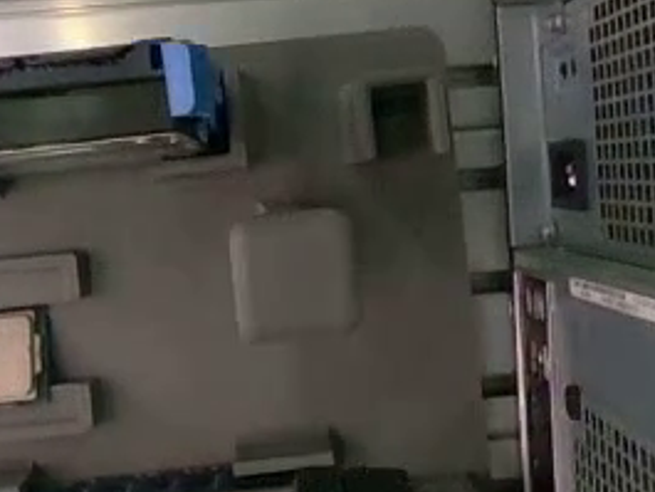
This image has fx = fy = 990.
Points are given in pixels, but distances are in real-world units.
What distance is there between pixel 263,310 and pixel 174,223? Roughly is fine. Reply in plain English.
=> ~142 mm
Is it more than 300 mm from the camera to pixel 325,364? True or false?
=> true
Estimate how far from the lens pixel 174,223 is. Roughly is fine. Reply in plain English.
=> It's roughly 367 mm from the lens.
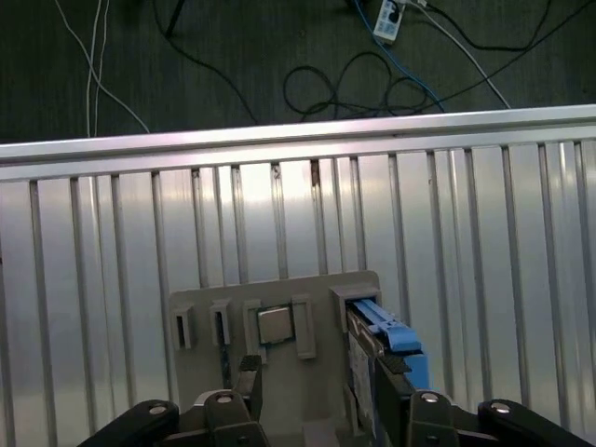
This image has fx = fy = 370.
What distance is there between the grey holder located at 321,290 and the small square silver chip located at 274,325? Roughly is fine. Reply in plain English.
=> ~57 mm
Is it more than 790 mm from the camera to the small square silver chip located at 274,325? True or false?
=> false
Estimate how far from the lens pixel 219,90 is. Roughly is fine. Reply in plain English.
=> It's roughly 1206 mm from the lens.
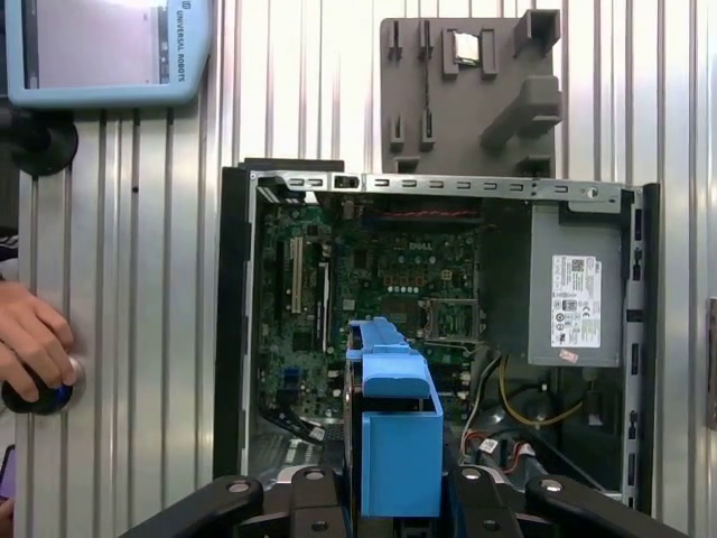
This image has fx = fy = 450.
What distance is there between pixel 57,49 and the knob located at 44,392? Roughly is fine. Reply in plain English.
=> ~385 mm
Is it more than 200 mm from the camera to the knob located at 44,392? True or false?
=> true
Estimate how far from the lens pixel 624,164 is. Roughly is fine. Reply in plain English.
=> It's roughly 540 mm from the lens.
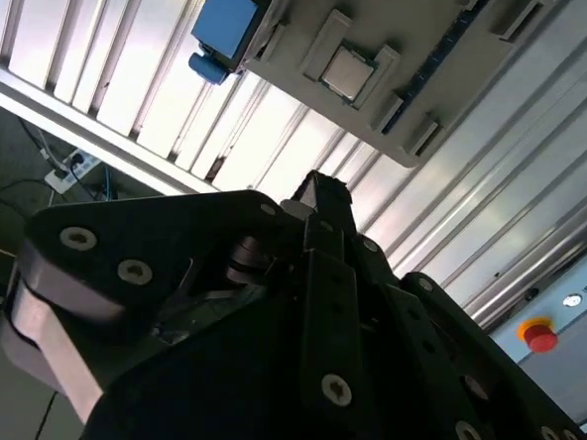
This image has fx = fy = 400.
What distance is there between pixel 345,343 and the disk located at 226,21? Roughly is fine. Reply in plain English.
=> ~152 mm
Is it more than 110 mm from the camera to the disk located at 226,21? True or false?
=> true
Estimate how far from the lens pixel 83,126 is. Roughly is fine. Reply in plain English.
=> It's roughly 369 mm from the lens.
